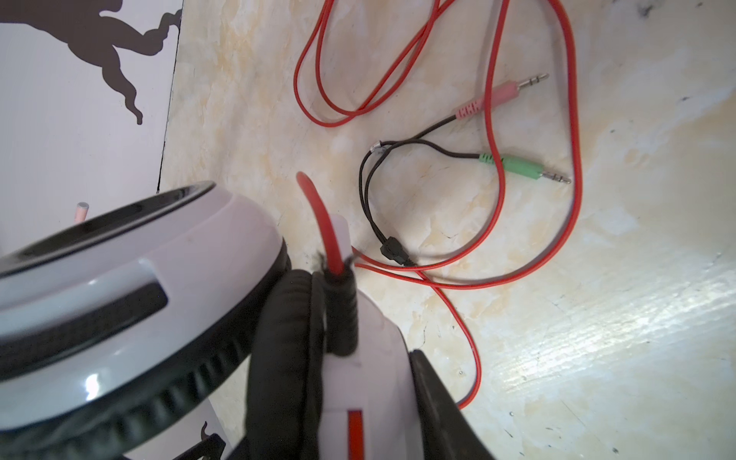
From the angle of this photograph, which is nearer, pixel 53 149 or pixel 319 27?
pixel 319 27

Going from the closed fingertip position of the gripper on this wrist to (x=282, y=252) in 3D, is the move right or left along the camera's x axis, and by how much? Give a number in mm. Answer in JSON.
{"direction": "left", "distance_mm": 29}

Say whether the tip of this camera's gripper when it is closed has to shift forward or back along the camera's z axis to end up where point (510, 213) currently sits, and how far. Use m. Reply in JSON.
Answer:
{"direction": "forward", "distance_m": 0.070}

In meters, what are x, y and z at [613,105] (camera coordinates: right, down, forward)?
(0.128, -0.052, 0.128)

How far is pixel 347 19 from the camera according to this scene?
0.205 metres

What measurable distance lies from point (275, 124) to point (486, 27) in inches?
8.23

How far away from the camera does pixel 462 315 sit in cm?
19.6

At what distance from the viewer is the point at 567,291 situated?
0.154m

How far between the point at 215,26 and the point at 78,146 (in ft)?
1.098

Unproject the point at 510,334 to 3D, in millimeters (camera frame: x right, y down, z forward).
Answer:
(106, 75, 178)

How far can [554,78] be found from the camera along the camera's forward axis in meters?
0.139

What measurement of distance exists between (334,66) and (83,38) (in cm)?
38.5

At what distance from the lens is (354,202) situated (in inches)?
9.29

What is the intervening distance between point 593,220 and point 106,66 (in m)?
0.590

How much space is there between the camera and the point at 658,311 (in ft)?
0.437

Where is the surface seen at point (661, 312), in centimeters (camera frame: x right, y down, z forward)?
(15.6, 4.6, 13.3)

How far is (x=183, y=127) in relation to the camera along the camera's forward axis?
0.411 metres

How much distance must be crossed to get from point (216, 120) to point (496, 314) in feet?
1.255

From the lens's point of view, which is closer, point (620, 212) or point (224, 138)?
point (620, 212)

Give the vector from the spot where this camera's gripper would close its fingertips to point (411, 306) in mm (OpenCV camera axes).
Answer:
(48, 21, 127)

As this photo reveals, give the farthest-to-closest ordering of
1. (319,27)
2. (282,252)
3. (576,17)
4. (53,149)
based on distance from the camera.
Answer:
(53,149), (319,27), (576,17), (282,252)

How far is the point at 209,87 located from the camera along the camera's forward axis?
0.343 metres

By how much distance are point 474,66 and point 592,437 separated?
22.9 cm

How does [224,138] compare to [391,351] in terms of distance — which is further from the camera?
[224,138]

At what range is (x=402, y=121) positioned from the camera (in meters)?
0.194

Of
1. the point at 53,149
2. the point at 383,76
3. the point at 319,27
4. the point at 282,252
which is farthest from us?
the point at 53,149

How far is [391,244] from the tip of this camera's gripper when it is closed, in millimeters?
123
